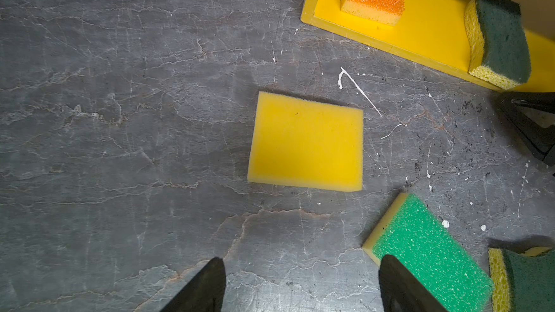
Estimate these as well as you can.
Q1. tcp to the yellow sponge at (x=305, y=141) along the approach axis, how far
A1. about 104 millimeters

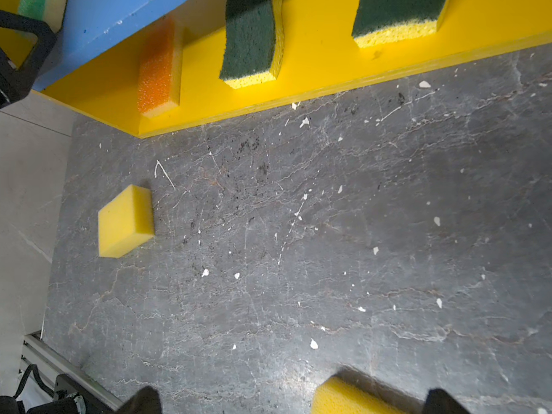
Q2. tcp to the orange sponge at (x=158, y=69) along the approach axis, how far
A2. about 386 millimeters

